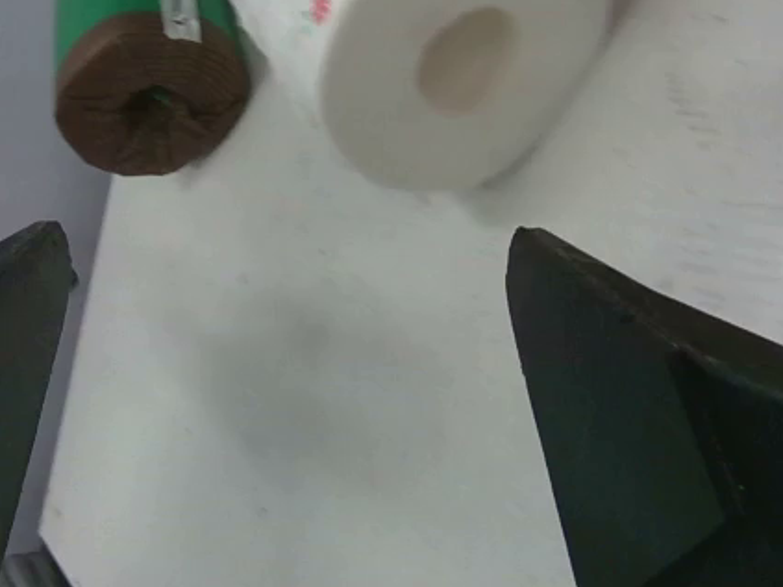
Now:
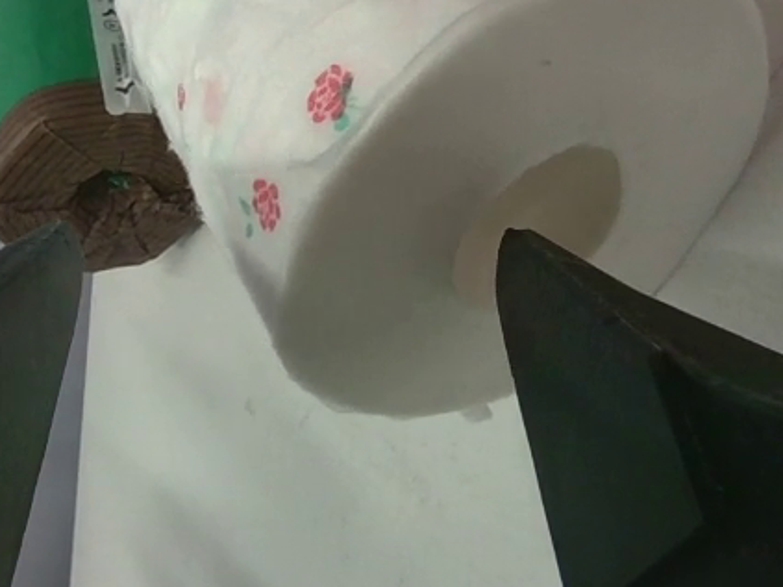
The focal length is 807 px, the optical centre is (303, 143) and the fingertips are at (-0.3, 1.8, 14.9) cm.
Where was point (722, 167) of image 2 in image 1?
[581, 46]
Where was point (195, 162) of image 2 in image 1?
[273, 0]
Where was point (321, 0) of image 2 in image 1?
out of view
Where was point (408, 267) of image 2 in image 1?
[395, 62]
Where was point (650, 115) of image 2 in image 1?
out of view
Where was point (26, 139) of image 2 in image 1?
[103, 48]
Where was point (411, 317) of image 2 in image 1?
[394, 99]
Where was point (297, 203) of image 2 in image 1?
[340, 2]
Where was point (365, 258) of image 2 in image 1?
[372, 45]
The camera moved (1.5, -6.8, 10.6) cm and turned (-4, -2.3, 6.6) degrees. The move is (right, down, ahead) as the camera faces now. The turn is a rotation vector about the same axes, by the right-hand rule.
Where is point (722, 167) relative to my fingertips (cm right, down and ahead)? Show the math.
Match in image 1: (581, 46)
Lens distortion: small
Without the rotation = (581, 46) rotated by (4, 2.3, -6.6) degrees = (605, -48)
Disparity in y = -48 − 167 = -215 px
Pixels from centre = -48 − 143 = -191 px
Depth = (focal length × move down − pixels from centre × move ahead) ÷ disparity = (807 × (-6.8) − (-191) × 10.6) ÷ (-215) = (-5487.6 − (-2024.6)) ÷ (-215) = -3463 ÷ (-215) = 16.1 cm
Right of the camera = (x − centre x) × depth ÷ focal length = (722 − 303) × 16.1 ÷ 807 = 8.4 cm
Down from the camera = (y − centre y) × depth ÷ focal length = (167 − 143) × 16.1 ÷ 807 = 0.5 cm
Offset = (right, down, depth) − fingertips = (8.4, 0.5, 16.1) − (-0.3, 1.8, 14.9) = (8.7, -1.3, 1.2) cm
Would closing now pinch that exact spot? no
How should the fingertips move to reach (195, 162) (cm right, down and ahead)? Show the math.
Match in image 1: (273, 0)
Lens distortion: small
Without the rotation = (273, 0) rotated by (4, 2.3, -6.6) degrees = (285, -56)
Disparity in y = -56 − 162 = -218 px
Pixels from centre = -56 − 143 = -199 px
Depth = (focal length × move down − pixels from centre × move ahead) ÷ disparity = (807 × (-6.8) − (-199) × 10.6) ÷ (-218) = (-5487.6 − (-2109.4)) ÷ (-218) = -3378.2 ÷ (-218) = 15.5 cm
Right of the camera = (x − centre x) × depth ÷ focal length = (195 − 303) × 15.5 ÷ 807 = -2.1 cm
Down from the camera = (y − centre y) × depth ÷ focal length = (162 − 143) × 15.5 ÷ 807 = 0.4 cm
Offset = (right, down, depth) − fingertips = (-2.1, 0.4, 15.5) − (-0.3, 1.8, 14.9) = (-1.8, -1.4, 0.6) cm
Would closing now pinch that exact spot? maybe
